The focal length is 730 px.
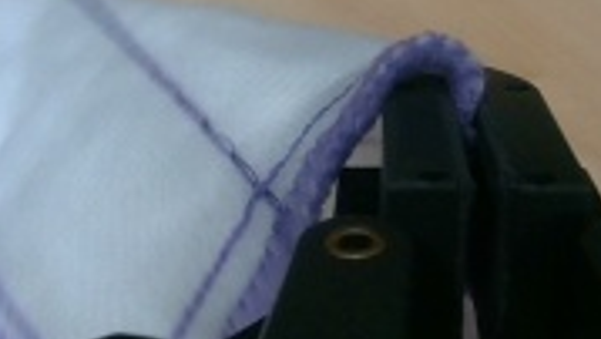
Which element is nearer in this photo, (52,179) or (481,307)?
(481,307)

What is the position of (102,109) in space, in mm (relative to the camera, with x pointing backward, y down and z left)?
(-189, -16, 49)

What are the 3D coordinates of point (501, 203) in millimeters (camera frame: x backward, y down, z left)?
(-77, 4, -22)

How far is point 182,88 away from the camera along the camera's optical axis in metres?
0.19

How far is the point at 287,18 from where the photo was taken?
20.4 centimetres

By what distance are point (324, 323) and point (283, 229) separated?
0.11 m

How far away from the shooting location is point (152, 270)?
0.569ft

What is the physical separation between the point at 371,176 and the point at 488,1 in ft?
0.45

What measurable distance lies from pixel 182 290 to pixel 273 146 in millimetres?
40

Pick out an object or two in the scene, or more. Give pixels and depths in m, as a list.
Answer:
- cloth (8, 199): 0.180 m

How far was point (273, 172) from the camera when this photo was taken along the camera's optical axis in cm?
18.1

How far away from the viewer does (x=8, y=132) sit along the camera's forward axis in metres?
0.19

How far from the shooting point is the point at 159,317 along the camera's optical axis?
169 mm

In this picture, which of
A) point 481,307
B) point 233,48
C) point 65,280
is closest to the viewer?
point 481,307

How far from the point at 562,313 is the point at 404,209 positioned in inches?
0.81

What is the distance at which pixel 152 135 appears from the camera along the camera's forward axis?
0.19 metres

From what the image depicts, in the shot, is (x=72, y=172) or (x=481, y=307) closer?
(x=481, y=307)

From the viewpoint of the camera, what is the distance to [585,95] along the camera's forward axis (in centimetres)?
20.2
